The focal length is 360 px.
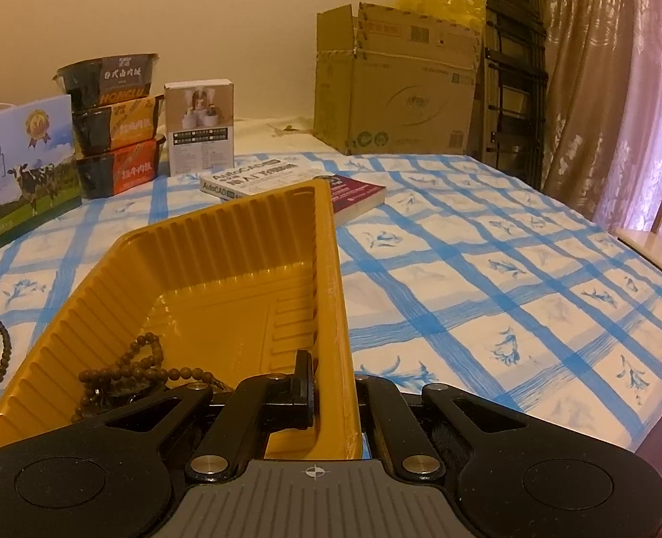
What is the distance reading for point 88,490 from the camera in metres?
0.041

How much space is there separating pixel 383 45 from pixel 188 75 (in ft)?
2.228

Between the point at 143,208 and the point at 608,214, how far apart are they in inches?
64.35

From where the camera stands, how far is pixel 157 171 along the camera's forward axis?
25.27 inches

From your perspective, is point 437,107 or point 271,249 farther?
point 437,107

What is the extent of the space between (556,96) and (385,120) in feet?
3.979

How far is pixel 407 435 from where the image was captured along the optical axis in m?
0.065

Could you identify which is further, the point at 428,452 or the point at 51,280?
the point at 51,280

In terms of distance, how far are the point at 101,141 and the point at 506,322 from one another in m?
0.651

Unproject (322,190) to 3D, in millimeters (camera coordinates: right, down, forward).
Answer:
(-5, -54, 247)

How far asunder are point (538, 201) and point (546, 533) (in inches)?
32.93

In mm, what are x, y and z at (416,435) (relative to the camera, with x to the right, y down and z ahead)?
(17, 33, 65)

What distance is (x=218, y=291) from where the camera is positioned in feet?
1.016

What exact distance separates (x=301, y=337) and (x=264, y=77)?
1.178m

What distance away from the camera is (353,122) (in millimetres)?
826

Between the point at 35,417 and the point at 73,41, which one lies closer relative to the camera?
the point at 35,417

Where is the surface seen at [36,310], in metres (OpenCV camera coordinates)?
(-0.294, 0.041, 0.271)

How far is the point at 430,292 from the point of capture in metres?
0.361

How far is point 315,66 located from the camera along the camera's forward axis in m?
1.169

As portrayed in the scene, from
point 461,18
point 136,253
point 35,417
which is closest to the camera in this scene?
point 35,417

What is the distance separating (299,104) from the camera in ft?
4.007

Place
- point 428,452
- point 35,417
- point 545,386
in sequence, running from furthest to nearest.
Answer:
point 545,386 → point 35,417 → point 428,452

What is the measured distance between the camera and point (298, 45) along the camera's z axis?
110.9 centimetres
